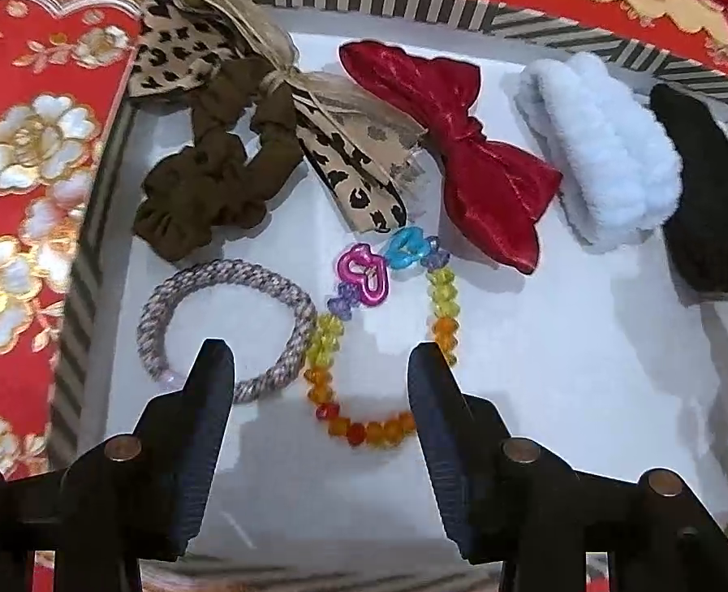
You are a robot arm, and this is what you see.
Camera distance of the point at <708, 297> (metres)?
The point at <708, 297> sits about 0.210m away.

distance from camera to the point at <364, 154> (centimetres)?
Maybe 17.8cm.

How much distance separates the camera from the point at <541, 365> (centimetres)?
The depth is 19.2cm.

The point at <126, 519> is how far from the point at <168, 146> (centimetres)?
About 16.6cm apart.

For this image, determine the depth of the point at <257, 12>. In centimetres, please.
I'd say 17.8cm.

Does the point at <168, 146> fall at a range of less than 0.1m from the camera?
Nope.

